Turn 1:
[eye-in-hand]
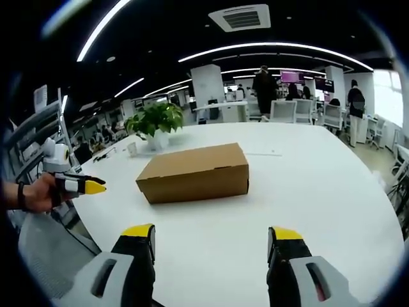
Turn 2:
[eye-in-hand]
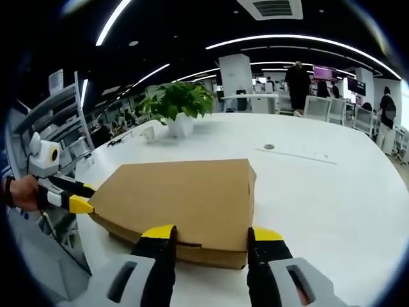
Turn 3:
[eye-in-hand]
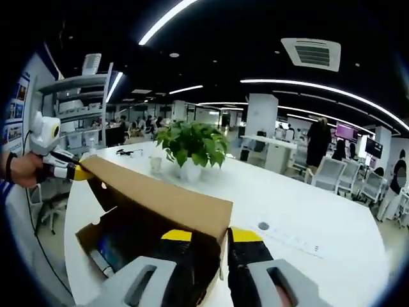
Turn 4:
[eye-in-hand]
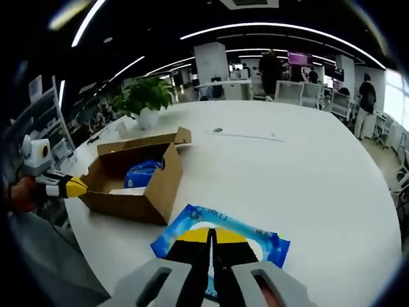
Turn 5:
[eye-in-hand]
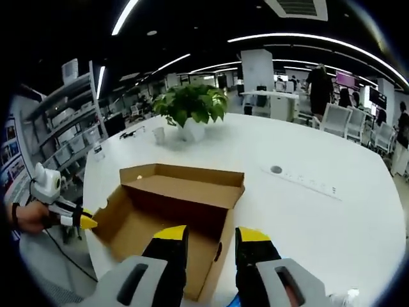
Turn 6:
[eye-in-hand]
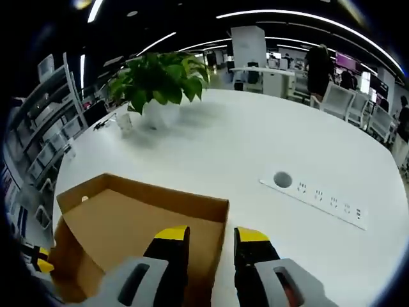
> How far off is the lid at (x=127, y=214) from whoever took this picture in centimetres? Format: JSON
{"result_cm": 20}
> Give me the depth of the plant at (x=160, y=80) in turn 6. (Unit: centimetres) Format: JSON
{"result_cm": 33}
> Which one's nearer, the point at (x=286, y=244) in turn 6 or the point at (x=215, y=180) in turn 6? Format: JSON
{"result": "point at (x=286, y=244) in turn 6"}
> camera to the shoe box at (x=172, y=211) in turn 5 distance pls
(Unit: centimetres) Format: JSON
{"result_cm": 28}
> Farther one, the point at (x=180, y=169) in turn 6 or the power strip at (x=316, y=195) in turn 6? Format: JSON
{"result": "point at (x=180, y=169) in turn 6"}
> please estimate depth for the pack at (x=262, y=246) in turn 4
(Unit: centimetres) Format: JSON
{"result_cm": 14}
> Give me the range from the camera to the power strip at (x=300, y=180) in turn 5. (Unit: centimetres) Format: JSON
{"result_cm": 34}
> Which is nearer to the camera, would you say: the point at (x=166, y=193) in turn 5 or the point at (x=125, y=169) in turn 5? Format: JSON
{"result": "point at (x=166, y=193) in turn 5"}
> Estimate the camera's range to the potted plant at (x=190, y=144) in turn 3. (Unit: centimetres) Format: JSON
{"result_cm": 58}
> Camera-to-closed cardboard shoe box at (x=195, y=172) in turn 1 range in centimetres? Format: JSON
{"result_cm": 31}
